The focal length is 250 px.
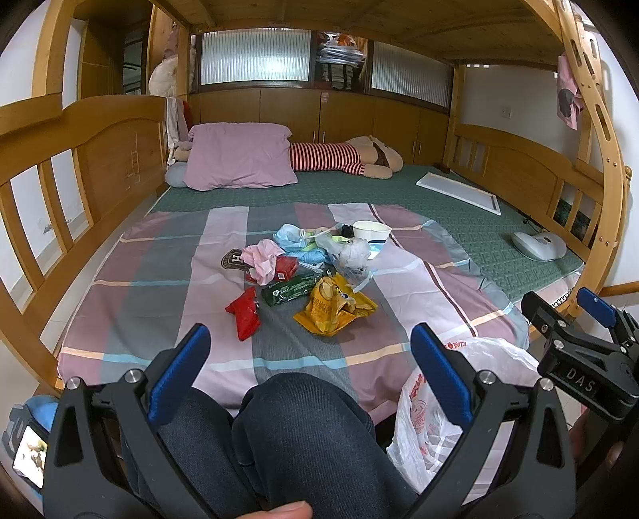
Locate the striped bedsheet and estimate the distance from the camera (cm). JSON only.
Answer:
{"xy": [159, 288], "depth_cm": 45.2}

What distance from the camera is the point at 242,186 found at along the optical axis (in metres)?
0.97

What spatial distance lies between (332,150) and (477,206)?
82.7 centimetres

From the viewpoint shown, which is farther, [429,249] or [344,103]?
[344,103]

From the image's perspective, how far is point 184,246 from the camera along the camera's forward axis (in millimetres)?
586

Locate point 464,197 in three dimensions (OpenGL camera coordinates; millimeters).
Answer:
(834, 318, -1104)

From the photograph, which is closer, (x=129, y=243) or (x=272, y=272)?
(x=272, y=272)

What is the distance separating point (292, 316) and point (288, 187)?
0.71m

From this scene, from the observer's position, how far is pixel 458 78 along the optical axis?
1257 mm

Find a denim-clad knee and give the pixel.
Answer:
(298,431)

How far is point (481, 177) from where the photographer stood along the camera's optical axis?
1.34m

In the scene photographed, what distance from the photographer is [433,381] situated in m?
0.08

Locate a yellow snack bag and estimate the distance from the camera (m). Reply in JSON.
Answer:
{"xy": [333, 305], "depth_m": 0.387}

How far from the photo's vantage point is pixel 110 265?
493 millimetres

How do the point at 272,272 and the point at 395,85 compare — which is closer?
the point at 272,272

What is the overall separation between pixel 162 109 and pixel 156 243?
0.76 meters

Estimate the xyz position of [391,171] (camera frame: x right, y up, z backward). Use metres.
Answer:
(0.448, 0.464, -1.230)

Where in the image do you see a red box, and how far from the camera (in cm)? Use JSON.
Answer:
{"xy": [286, 268], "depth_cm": 46.7}

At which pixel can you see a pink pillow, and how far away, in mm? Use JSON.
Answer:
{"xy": [240, 158], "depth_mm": 985}

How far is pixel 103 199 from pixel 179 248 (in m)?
0.32

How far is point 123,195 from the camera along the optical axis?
642 mm

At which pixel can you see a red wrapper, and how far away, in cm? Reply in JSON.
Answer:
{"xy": [245, 313], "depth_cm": 37.8}

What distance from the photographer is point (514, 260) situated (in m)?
0.62
